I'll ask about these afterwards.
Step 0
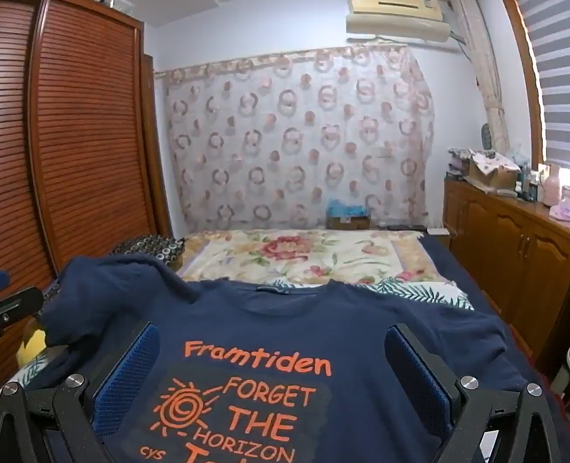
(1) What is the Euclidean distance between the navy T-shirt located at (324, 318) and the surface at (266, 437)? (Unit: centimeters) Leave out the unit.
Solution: 19.3
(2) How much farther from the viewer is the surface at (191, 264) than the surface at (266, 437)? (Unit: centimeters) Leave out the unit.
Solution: 101.1
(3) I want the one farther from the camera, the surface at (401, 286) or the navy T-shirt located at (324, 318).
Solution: surface at (401, 286)
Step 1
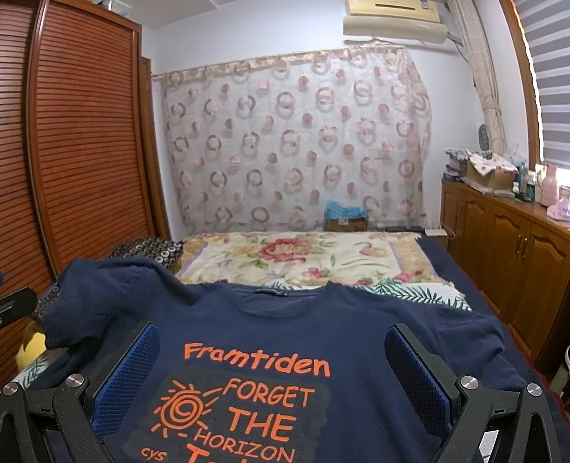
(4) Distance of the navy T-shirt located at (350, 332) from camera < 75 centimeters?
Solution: yes
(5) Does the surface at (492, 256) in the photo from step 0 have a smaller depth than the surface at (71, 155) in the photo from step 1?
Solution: no
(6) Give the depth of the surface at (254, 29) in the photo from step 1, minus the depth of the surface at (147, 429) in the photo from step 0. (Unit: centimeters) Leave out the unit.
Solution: 164.7
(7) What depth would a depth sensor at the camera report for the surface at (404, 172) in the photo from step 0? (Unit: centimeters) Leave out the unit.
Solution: 200.3
